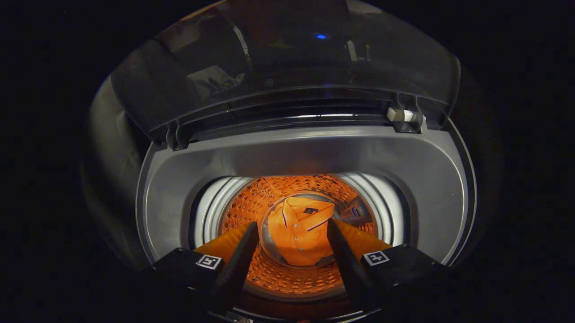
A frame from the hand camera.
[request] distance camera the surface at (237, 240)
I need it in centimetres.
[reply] approximately 10.1 centimetres
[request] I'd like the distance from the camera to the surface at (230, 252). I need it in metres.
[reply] approximately 0.080 metres
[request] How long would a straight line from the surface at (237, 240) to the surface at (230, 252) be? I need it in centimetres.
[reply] approximately 2.1 centimetres
